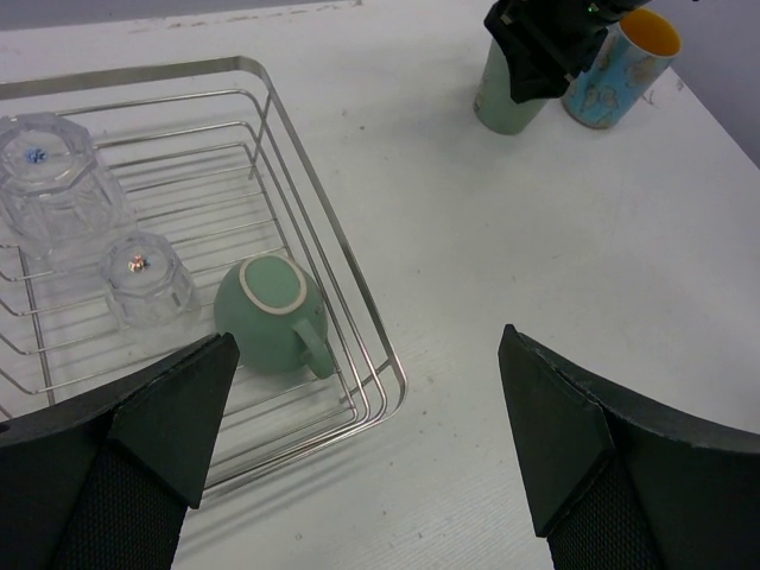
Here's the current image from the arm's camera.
Operator: Question for the scene: gripper goes 2 inches ahead in its facing direction — is the mint-green mug at [270, 303] still beyond it? True or false?
Robot: True
Operator: Compute the distance along the gripper's forward axis from the finger tips to the dish rack at [196, 137]. Use inches.
Robot: 13.2
Operator: You're trying to reach the mint-green mug at [270, 303]. Move left or right?
Robot: left
Operator: Estimate the left/right move needed to align the gripper with the dish rack at [196, 137]. Use inches.
Robot: left 7.0
